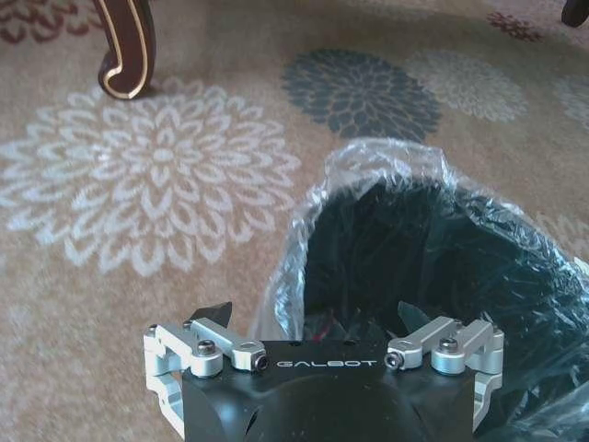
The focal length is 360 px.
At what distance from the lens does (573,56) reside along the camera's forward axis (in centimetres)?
121.0

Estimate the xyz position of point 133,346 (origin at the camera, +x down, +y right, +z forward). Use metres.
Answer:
(0.135, -0.183, 0.405)

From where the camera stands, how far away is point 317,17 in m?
1.01

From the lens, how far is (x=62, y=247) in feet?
1.50

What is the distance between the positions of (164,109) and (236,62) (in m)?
0.23

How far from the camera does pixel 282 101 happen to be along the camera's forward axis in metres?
0.74

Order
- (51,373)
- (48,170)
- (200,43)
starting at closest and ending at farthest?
(51,373) → (48,170) → (200,43)

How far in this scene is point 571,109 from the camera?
97.4 cm

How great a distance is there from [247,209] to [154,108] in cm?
27.8

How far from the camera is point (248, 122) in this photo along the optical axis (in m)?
0.68

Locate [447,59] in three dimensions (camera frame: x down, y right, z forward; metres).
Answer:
(-0.471, 0.425, 1.012)

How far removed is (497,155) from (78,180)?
792 mm

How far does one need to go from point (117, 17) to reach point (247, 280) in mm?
442

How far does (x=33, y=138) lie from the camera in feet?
1.82

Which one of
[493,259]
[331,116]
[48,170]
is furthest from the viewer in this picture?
[331,116]

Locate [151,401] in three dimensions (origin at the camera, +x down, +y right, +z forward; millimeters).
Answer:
(182, -151, 375)

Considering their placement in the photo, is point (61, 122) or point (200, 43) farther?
point (200, 43)

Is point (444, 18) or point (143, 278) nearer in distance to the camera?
point (143, 278)

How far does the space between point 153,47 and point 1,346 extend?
0.48 meters

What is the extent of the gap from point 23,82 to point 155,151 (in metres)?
0.28

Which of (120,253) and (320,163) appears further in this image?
(320,163)

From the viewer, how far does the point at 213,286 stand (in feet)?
1.53

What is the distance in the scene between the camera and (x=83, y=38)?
0.74m
